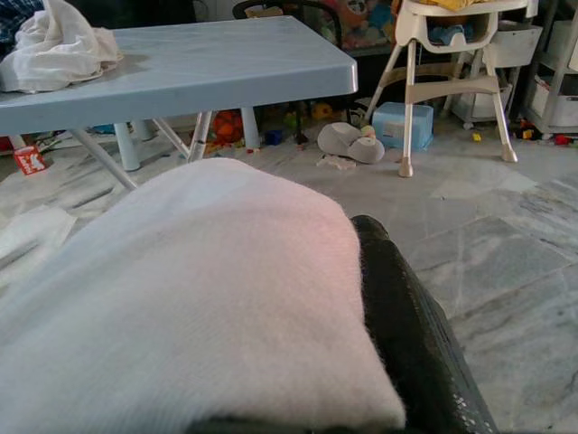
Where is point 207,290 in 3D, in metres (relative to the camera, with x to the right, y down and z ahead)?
(-0.016, 0.015, 0.073)

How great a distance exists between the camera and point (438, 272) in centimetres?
121.2

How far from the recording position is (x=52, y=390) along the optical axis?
0.066 metres

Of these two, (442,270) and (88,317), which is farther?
(442,270)

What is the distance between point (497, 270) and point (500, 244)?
0.479 ft

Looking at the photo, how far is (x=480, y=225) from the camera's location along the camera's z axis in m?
1.400

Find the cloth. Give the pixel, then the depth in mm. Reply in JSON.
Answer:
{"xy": [191, 289], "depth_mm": 74}

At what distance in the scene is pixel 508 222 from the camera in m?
1.399

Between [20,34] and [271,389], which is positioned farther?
[20,34]

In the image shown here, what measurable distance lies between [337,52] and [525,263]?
1024 mm

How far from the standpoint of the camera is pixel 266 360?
6.3 centimetres

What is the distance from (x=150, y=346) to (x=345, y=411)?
0.036m

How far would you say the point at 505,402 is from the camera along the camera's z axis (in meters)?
0.864

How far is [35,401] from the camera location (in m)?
0.066

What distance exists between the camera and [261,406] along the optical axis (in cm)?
6.0

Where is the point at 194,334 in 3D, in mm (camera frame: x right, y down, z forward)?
(-17, 21, 67)
